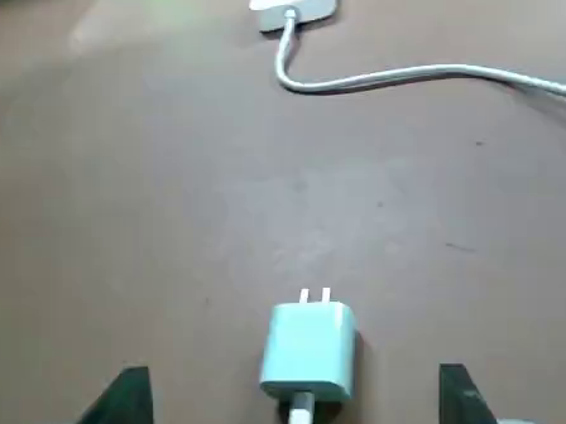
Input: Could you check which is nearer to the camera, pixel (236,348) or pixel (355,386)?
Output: pixel (355,386)
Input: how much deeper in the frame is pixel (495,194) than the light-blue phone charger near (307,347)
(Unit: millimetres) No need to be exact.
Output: 51
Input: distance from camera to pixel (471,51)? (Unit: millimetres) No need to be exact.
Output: 389
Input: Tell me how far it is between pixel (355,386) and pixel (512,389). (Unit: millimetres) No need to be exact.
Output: 74
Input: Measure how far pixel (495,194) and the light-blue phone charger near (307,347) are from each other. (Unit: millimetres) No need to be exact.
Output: 149
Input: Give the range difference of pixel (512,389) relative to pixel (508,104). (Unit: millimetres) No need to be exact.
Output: -120
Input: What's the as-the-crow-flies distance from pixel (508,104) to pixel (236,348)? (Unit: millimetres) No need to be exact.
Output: 249
